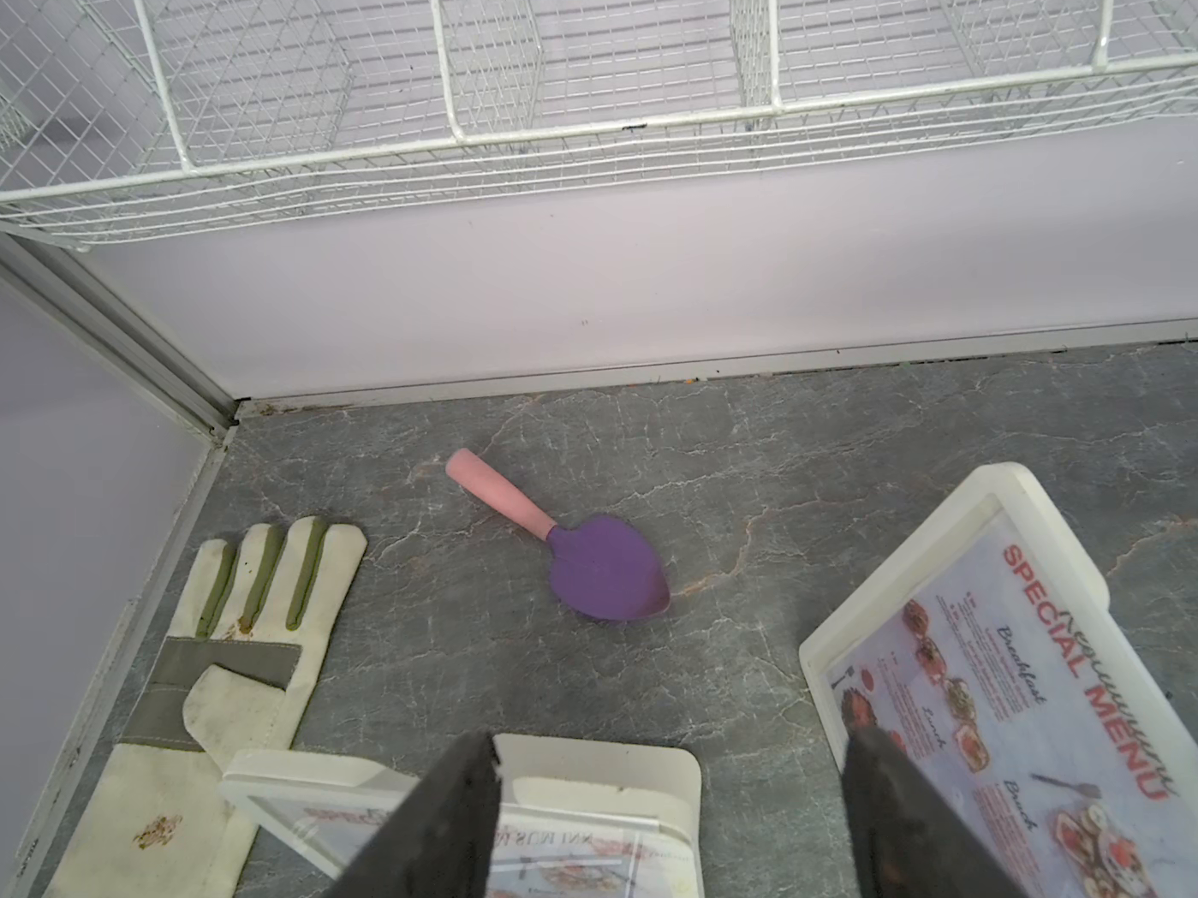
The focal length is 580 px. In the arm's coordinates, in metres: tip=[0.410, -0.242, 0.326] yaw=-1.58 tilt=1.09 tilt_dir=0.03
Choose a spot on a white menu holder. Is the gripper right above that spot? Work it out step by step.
White menu holder: pixel (595, 861)
Going straight down, the gripper lands at: (685, 818)
Error right in the image ≈ -0.032 m
Error up in the image ≈ -0.009 m
Image right, in the arm's axes = (cos(yaw), sin(yaw)) = (cos(-1.58), sin(-1.58)) = (-0.009, -1.000)
Image up, in the arm's axes = (-sin(yaw), cos(yaw)) = (1.000, -0.009)
Move = error right × image right + error up × image up = -0.032 × (-0.009, -1.000) + (-0.009) × (1.000, -0.009) = (-0.009, 0.032) m
New position = tip + move = (0.410, -0.242) + (-0.009, 0.032) = (0.401, -0.210) m
Distance to move = √((-0.009)² + 0.032²) = 0.033 m
Lined up (within 0.02 m)? 0.033 ≥ 0.02, so no
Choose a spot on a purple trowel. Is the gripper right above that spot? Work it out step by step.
Purple trowel: pixel (607, 579)
Going straight down, the gripper lands at: (685, 818)
Error right in the image ≈ -0.063 m
Error up in the image ≈ 0.158 m
Image right, in the arm's axes = (cos(yaw), sin(yaw)) = (cos(-1.58), sin(-1.58)) = (-0.009, -1.000)
Image up, in the arm's axes = (-sin(yaw), cos(yaw)) = (1.000, -0.009)
Move = error right × image right + error up × image up = -0.063 × (-0.009, -1.000) + 0.158 × (1.000, -0.009) = (0.159, 0.062) m
New position = tip + move = (0.410, -0.242) + (0.159, 0.062) = (0.569, -0.180) m
Distance to move = √(0.159² + 0.062²) = 0.171 m
Lined up (within 0.02 m)? 0.171 ≥ 0.02, so no
